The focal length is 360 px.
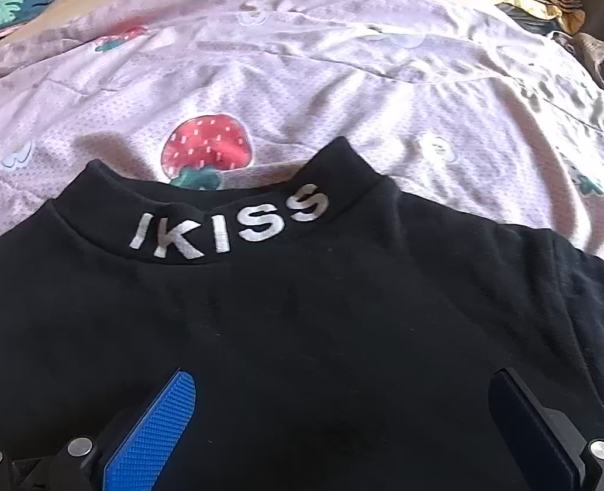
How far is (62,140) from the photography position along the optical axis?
21.0 centimetres

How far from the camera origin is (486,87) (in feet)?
0.95

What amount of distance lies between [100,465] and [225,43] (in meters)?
0.34

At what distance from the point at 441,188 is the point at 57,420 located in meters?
0.23

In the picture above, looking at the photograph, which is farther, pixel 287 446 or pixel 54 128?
pixel 54 128

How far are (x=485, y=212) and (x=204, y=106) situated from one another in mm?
196

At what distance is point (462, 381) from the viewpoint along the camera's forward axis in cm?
12.6

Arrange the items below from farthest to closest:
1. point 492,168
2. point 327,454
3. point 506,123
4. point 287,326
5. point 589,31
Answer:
point 589,31 > point 506,123 > point 492,168 > point 287,326 > point 327,454

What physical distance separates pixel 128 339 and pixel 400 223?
5.18 inches

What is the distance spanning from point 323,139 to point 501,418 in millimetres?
181

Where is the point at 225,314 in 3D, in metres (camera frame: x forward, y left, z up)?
(0.138, 0.030, -0.027)

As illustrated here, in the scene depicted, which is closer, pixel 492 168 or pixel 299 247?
pixel 299 247

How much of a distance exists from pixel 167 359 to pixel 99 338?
0.03m

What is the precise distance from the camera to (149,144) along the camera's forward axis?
20.3 centimetres

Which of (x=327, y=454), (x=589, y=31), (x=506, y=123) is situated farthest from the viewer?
(x=589, y=31)

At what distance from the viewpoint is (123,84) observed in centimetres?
25.8

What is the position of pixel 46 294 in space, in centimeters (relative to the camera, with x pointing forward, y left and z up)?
(13.6, 11.9, -1.9)

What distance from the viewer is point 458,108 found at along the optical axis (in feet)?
0.85

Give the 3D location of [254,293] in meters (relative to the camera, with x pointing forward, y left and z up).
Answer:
(0.144, 0.019, -0.019)

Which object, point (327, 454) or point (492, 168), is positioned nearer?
point (327, 454)

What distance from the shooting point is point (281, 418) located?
117 millimetres

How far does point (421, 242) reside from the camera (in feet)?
0.54

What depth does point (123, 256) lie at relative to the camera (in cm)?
15.0
